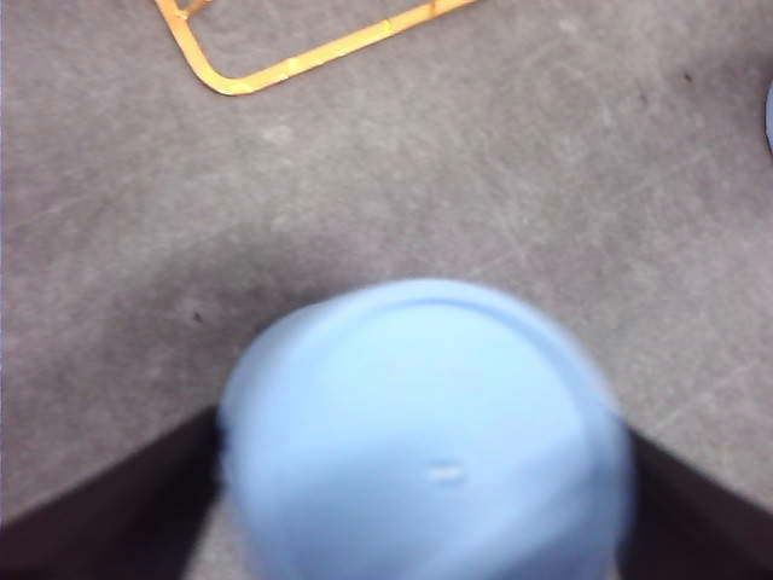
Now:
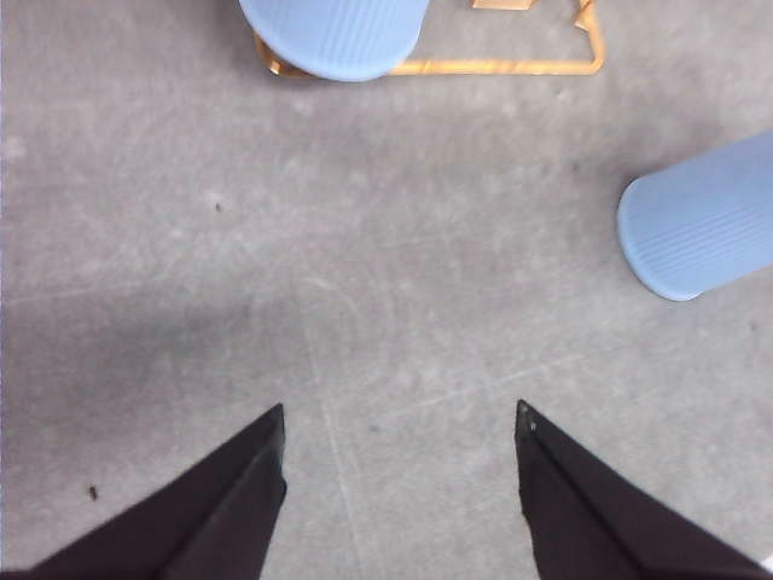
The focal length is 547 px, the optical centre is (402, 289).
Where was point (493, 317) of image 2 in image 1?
[616, 346]
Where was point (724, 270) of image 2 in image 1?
out of view
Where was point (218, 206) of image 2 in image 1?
[194, 316]
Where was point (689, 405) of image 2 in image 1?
out of view
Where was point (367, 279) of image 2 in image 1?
hidden
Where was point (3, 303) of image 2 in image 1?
out of view
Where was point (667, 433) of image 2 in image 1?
out of view
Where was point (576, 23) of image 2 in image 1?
out of view
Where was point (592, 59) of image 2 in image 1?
out of view
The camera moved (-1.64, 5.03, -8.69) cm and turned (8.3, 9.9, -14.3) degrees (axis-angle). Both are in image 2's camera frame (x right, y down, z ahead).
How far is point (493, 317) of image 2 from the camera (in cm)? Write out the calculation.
In image 1: (616, 346)
Lens distortion: small
With the camera's turn undone = (616, 346) rotated by (-8.3, -9.9, 14.3) degrees = (489, 462)
Shift in y = 462 - 317 = 145 px
Pixels from centre = 462 - 289 = 173 px
Depth = (focal length * move down - pixels from centre * move ahead) / shift = (547 * 5.03 - 173 * (-8.69)) / 145 = (2751.41 - (-1503.37)) / 145 = 4254.78 / 145 = 29.3 cm
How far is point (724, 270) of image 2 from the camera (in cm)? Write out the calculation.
In image 1: out of view, so can't triangulate
Estimated depth ~ 31.5 cm
